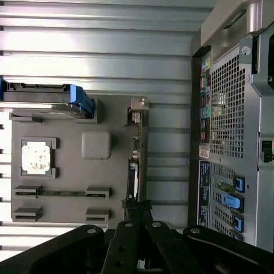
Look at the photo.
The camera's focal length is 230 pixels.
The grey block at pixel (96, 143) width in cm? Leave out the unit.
2.9
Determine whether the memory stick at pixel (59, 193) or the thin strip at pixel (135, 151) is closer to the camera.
thin strip
